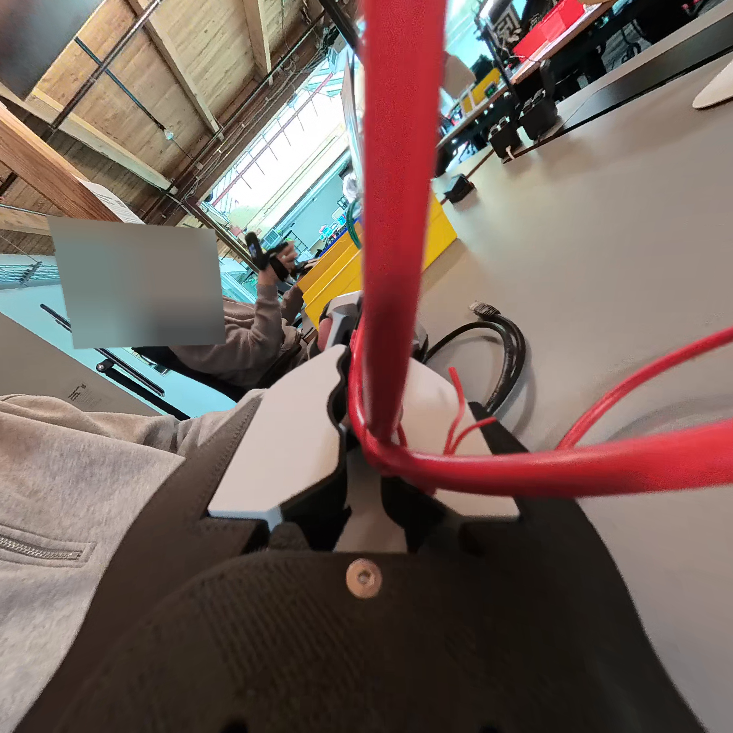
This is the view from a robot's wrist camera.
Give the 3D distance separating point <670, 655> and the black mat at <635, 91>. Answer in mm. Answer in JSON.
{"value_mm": 602}
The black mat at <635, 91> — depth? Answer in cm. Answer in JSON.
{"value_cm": 40.3}
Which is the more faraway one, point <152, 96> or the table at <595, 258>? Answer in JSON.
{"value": "point <152, 96>"}
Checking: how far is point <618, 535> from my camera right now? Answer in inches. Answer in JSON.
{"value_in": 4.8}
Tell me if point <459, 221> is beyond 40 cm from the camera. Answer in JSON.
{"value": true}
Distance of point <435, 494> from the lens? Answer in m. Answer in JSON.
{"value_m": 0.068}
